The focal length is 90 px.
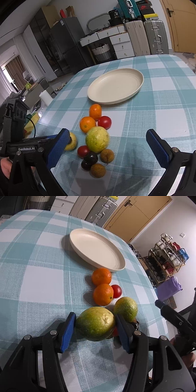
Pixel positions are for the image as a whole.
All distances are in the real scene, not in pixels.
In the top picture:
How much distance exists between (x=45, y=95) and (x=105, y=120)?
668 millimetres

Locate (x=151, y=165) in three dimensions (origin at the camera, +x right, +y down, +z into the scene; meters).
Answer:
(0.101, 0.131, 0.123)

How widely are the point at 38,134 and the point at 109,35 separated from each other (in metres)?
2.06

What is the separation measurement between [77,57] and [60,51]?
709 mm

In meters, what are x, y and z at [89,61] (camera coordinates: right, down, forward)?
(-0.231, -0.979, 2.350)

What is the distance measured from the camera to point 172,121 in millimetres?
164

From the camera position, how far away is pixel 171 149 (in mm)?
53

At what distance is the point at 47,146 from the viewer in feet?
0.23

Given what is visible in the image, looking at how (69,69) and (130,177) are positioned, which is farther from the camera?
(69,69)

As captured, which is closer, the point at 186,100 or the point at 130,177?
the point at 130,177

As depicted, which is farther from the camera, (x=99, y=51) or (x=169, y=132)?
(x=99, y=51)

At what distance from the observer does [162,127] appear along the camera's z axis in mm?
169

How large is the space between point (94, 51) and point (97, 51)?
0.350ft

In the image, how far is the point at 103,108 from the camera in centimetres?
29.8

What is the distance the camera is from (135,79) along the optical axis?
0.34 metres

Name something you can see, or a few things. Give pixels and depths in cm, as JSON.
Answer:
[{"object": "table", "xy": [171, 96], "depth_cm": 21.4}, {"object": "cream plate", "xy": [115, 86], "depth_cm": 36.1}]

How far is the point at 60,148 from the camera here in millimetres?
79

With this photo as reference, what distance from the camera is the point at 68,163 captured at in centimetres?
19.4
